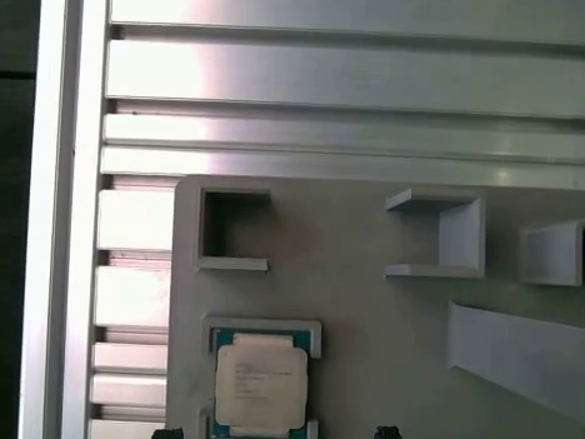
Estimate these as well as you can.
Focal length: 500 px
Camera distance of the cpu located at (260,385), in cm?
23.1 cm
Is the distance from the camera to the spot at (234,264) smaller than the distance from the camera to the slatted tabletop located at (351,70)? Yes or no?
Yes
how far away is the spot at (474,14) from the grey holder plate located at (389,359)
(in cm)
18.8 cm
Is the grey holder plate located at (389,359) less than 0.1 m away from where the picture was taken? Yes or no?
No
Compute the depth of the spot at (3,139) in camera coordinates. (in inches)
42.2 in
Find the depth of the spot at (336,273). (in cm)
25.4 cm
